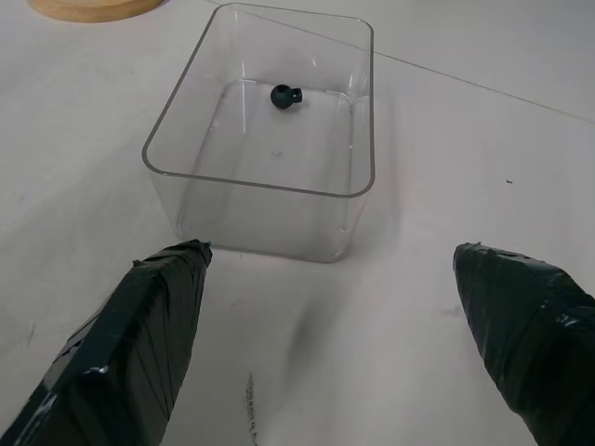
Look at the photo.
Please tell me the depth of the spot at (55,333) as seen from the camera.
About 16.4 cm.
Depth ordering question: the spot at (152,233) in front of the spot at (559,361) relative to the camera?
No.
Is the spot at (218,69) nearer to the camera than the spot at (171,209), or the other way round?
The spot at (171,209).
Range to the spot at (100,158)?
About 22.7 cm.
